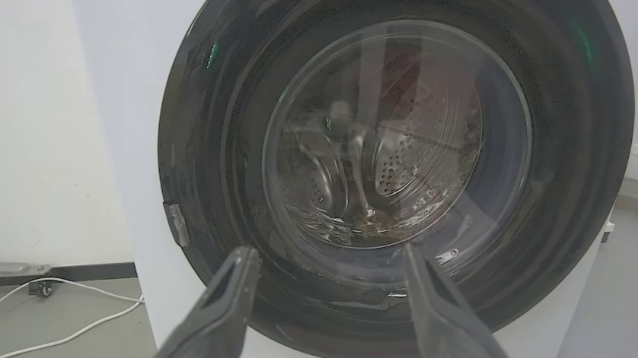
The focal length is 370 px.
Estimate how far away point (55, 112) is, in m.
0.89
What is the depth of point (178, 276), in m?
0.44
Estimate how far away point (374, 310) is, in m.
0.49
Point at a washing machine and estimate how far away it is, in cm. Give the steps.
Location: (355, 112)
Edge pixels: (125, 211), (628, 150)
Size in the image = sqrt((628 - 125)^2 + (211 - 150)^2) = 507 px
Actual size: about 54.9 cm
Depth = focal length * actual size / size in the image = 370 * 54.9 / 507 = 40.1 cm
